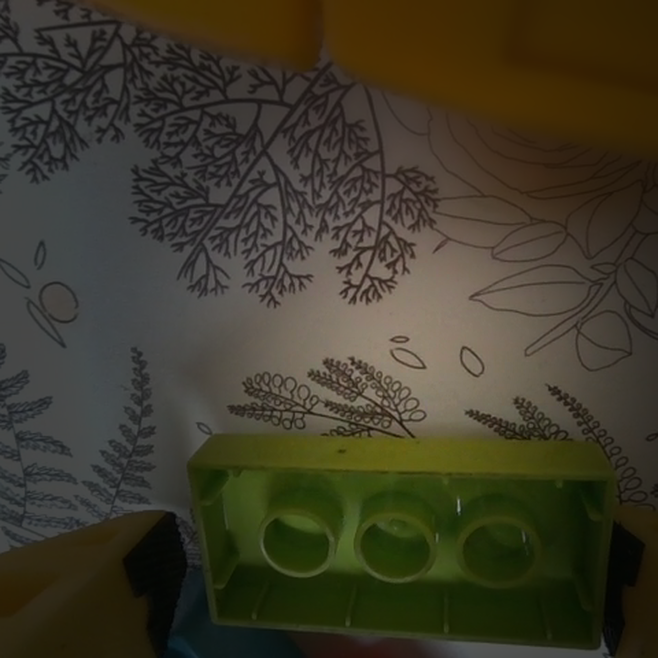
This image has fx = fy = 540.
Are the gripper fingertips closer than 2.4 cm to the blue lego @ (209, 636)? No
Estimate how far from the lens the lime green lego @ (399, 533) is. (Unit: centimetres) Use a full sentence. Seen from the camera, the lime green lego @ (399, 533) lies at a depth of 8.9 cm.
